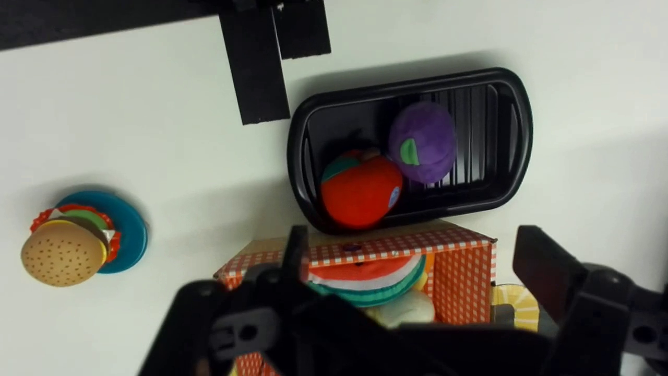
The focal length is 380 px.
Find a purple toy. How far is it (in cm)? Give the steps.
Position in the image: (423, 137)
Opposite edges: (422, 102), (422, 183)
Size in the image = 183 - 102 = 81 px
Actual size ≈ 7.8 cm
Distance from the camera = focal length · actual size / size in the image = 380 · 7.8 / 81 = 36.6 cm
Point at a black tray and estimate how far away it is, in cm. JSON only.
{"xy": [342, 119], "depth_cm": 40.6}
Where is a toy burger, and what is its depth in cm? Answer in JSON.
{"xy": [86, 241], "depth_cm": 37.6}
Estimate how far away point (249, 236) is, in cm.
45.1
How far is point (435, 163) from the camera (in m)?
0.359
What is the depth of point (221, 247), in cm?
45.2
